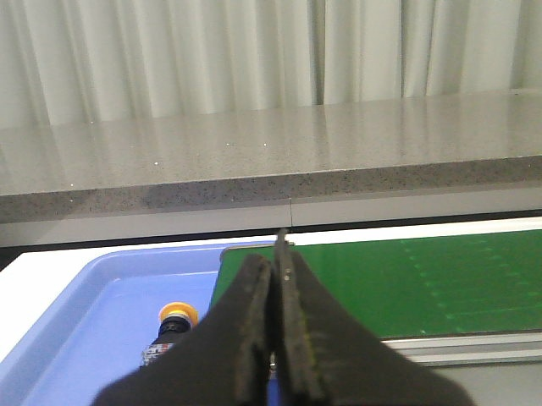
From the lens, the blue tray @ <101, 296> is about 49.1cm away.
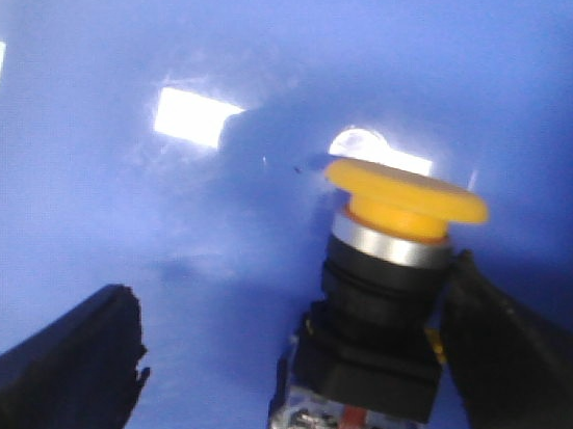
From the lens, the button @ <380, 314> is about 11.3cm away.
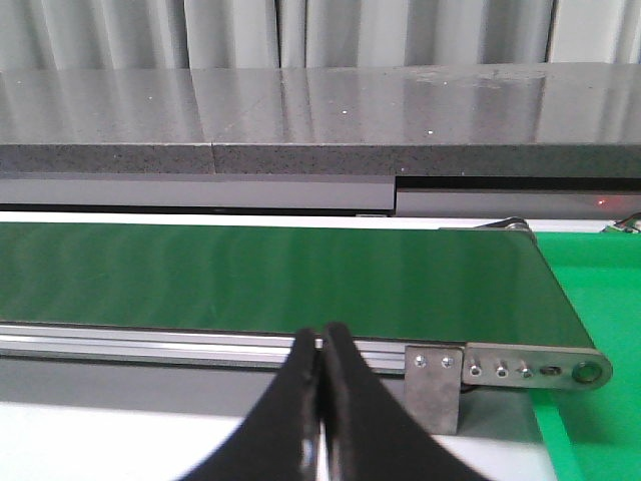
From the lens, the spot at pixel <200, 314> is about 32.5cm away.
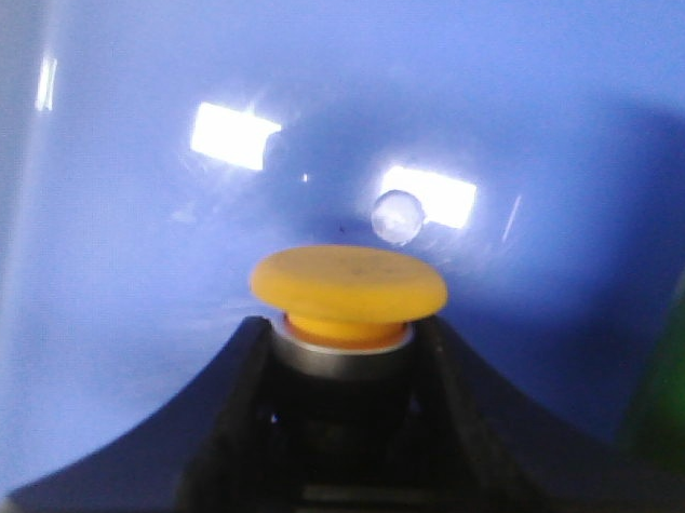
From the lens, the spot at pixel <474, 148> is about 14.6cm away.
